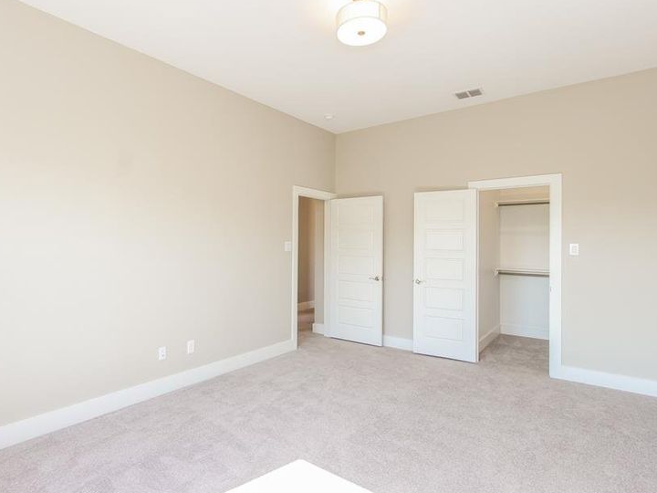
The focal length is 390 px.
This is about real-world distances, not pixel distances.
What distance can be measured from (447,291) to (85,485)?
4089 millimetres

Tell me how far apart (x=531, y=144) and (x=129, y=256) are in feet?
14.3

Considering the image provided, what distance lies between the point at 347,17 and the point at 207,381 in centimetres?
345

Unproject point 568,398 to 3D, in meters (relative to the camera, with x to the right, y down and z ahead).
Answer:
(2.17, 1.39, 3.76)

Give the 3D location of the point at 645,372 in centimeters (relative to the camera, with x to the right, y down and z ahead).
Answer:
(297, 119, 394)

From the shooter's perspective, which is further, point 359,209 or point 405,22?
point 359,209

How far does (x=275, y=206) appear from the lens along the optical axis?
15.8 feet

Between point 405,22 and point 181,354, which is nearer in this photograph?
point 405,22

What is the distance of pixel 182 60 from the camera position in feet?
11.3

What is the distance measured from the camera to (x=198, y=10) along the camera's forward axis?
271cm

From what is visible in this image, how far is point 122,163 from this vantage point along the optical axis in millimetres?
3143

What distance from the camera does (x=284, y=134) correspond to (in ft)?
16.2

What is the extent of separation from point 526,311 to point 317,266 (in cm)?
322

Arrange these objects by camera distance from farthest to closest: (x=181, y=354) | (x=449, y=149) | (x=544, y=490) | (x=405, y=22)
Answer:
(x=449, y=149) > (x=181, y=354) > (x=405, y=22) > (x=544, y=490)

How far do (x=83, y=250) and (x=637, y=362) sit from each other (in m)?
5.10

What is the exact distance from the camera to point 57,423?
2.75m

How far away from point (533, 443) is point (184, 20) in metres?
4.01

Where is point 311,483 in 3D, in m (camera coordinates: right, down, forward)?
(-0.11, 1.40, 2.30)

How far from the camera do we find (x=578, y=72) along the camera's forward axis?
396 centimetres

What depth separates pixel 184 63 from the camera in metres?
3.50

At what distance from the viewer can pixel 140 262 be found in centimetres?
330

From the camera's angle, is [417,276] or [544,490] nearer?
[544,490]

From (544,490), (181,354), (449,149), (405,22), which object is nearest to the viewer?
(544,490)
